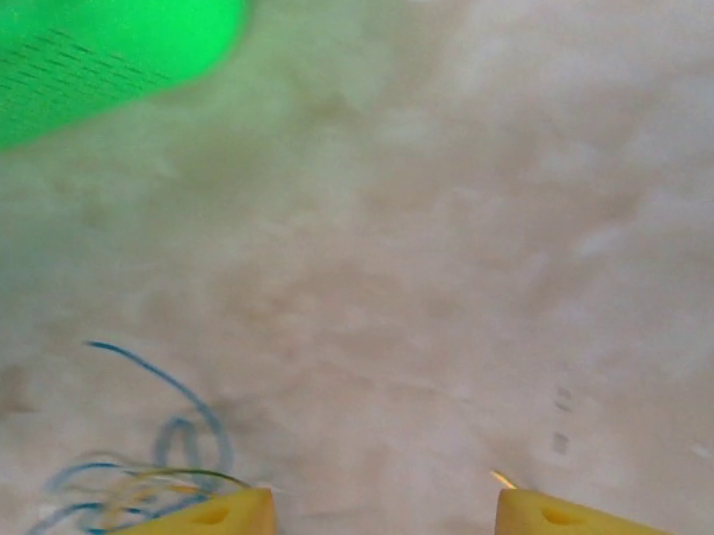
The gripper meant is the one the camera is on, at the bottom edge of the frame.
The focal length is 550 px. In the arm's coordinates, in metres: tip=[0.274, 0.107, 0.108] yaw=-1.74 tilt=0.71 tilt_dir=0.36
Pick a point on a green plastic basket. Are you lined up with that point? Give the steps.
Green plastic basket: pixel (42, 48)
Where the gripper would land if lowered vertically: (501, 454)
Offset right in the image ≈ -0.138 m
Offset up in the image ≈ 0.140 m
Image right, in the arm's axes = (cos(yaw), sin(yaw)) = (cos(-1.74), sin(-1.74)) = (-0.168, -0.986)
Image up, in the arm's axes = (-sin(yaw), cos(yaw)) = (0.986, -0.168)
Move = offset right × image right + offset up × image up = -0.138 × (-0.168, -0.986) + 0.140 × (0.986, -0.168) = (0.161, 0.113) m
New position = tip + move = (0.274, 0.107) + (0.161, 0.113) = (0.435, 0.220) m
Distance to move = √(0.161² + 0.113²) = 0.197 m
Lined up (within 0.02 m)? 0.197 ≥ 0.02, so no
